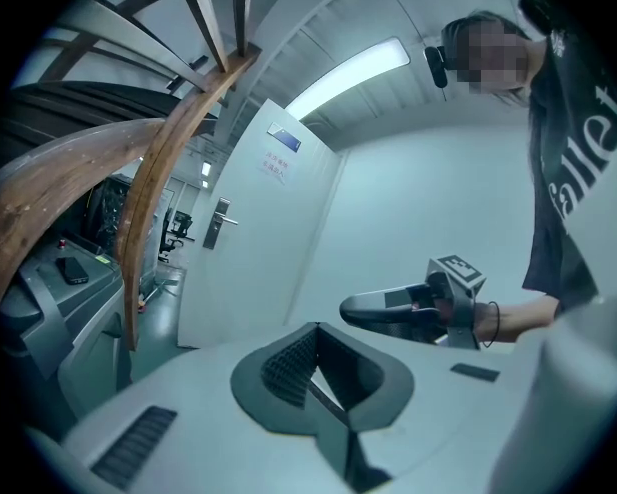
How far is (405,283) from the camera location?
0.767m

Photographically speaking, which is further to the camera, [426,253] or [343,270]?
[343,270]

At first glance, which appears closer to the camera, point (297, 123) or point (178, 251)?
point (297, 123)

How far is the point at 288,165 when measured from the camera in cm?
112.3

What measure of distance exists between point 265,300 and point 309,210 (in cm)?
86.5

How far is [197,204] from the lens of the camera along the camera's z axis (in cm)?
478.4

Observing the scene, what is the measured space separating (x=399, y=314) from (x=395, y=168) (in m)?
1.214

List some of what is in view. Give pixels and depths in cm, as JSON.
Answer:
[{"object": "door lock", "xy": [209, 237], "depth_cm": 89.2}, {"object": "handle", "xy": [223, 218], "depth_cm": 91.6}, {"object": "white door", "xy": [255, 271], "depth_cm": 112.2}]

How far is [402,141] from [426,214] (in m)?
0.711

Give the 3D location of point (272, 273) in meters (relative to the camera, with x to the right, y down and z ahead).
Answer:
(-0.295, 0.217, 1.211)

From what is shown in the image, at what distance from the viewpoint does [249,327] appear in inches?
45.38

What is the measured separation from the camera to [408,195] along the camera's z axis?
2.845ft

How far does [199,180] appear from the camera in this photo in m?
4.404

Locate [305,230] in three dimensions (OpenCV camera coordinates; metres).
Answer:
(-0.027, -0.147, 1.331)

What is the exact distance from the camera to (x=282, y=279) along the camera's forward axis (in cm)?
127.4

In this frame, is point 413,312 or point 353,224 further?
point 353,224

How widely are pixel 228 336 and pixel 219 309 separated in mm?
271

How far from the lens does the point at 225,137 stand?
209.4 cm
